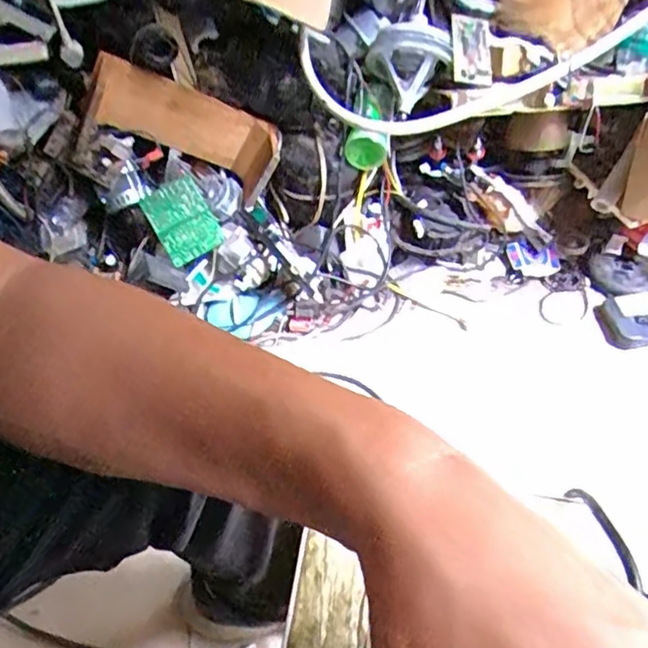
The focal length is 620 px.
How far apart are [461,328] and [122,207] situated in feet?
1.973

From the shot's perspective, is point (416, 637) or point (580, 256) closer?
point (416, 637)

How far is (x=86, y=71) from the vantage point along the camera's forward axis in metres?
0.958

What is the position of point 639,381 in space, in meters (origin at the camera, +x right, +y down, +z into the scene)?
(0.544, 0.099, 1.066)

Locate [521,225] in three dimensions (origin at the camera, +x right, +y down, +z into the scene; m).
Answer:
(0.348, -0.174, 1.090)

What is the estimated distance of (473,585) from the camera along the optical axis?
0.558 ft

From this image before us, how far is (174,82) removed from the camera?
0.973 metres

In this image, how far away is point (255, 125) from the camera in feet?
3.337

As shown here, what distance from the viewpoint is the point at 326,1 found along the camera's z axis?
2.733 feet

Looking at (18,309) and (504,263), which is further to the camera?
(504,263)

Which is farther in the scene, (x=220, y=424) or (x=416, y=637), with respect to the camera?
(x=220, y=424)

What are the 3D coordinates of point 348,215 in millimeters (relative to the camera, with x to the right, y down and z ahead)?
(43, -188, 1073)

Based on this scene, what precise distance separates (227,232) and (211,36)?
315 millimetres

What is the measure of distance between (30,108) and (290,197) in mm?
436

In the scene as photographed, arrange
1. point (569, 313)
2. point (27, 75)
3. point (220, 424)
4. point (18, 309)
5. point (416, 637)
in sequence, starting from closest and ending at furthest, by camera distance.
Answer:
point (416, 637) → point (220, 424) → point (18, 309) → point (27, 75) → point (569, 313)

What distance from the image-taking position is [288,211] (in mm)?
1093

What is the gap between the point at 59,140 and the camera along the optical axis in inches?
38.04

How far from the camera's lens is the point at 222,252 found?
101.1cm

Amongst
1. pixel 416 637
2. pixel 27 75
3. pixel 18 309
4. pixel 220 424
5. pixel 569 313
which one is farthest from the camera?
pixel 569 313

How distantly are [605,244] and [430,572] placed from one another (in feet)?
3.470

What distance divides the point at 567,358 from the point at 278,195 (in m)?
0.585

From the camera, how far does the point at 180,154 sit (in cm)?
106.3

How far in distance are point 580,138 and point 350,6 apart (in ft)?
1.420
